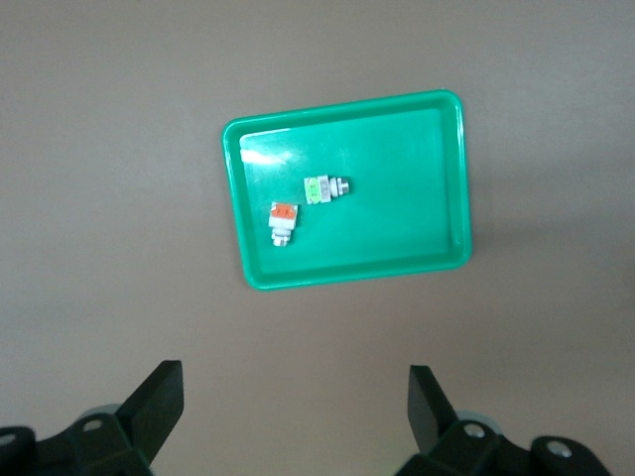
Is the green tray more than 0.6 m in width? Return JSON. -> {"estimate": false}
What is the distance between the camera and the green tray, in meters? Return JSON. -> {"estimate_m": 0.579}
